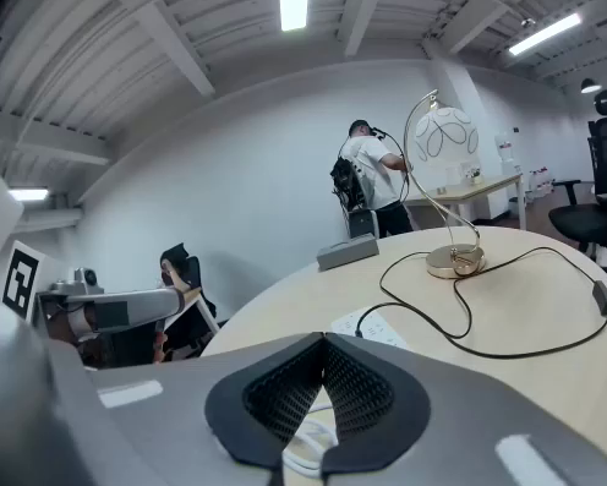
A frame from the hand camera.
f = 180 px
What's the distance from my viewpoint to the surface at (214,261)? It's 6.4 ft away.
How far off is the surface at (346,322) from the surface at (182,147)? roughly 7.9 ft
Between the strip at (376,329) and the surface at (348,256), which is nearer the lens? The strip at (376,329) is the nearer one.
